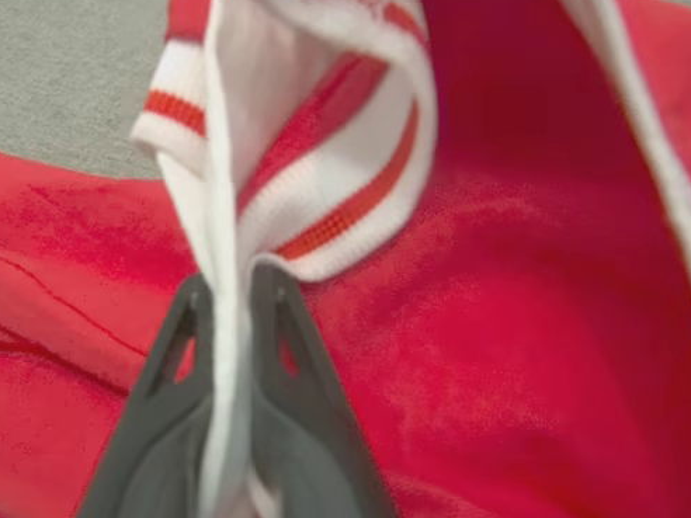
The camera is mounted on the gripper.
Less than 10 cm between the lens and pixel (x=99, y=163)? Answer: No.
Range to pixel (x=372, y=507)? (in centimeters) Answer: 6.7
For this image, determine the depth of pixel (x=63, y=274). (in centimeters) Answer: 17.8
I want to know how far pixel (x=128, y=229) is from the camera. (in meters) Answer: 0.178
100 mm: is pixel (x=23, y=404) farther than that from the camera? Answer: Yes.
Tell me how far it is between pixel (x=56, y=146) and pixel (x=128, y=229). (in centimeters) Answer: 9.3
